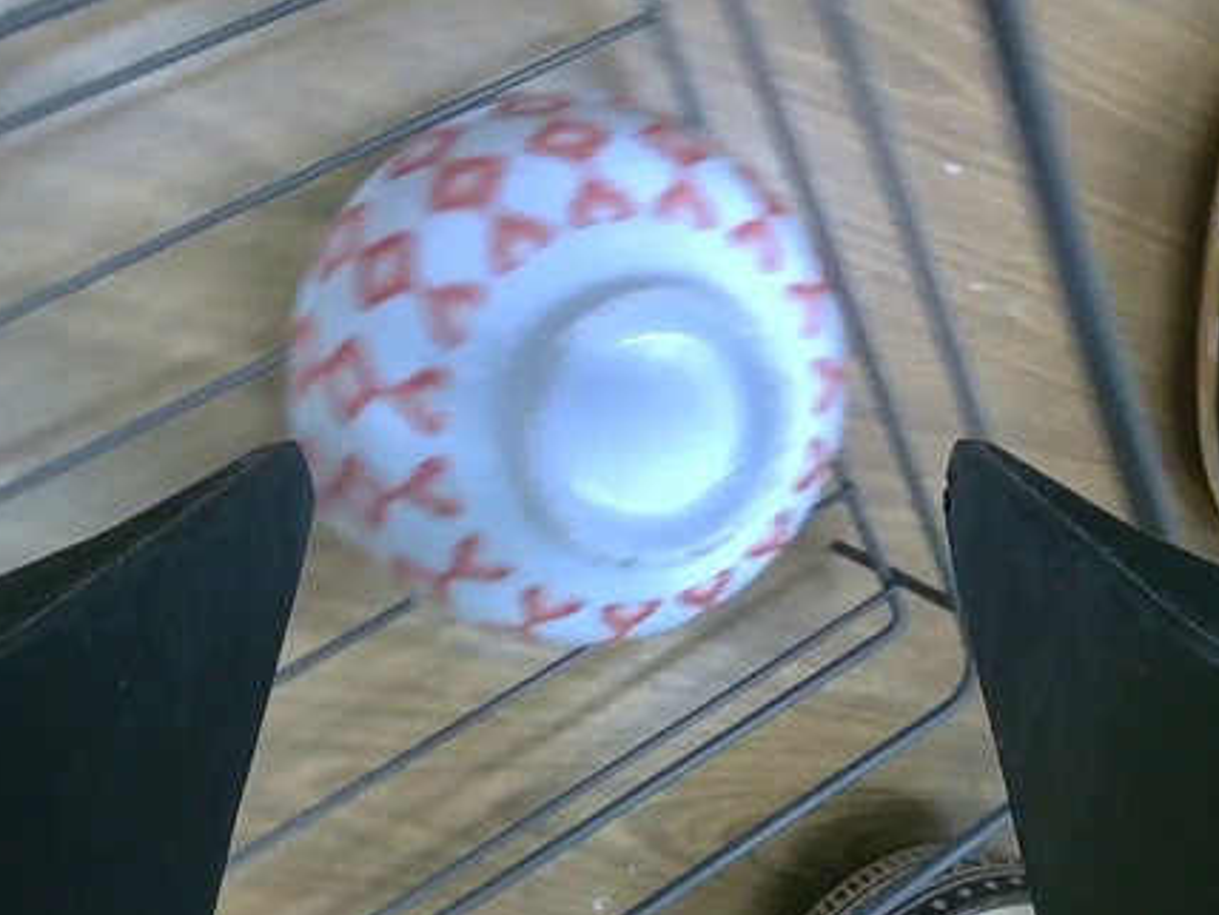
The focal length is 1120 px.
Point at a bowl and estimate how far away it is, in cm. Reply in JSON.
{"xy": [568, 343], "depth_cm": 17.9}
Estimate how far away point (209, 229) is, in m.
0.235
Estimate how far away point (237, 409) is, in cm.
24.3
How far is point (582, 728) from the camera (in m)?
0.282
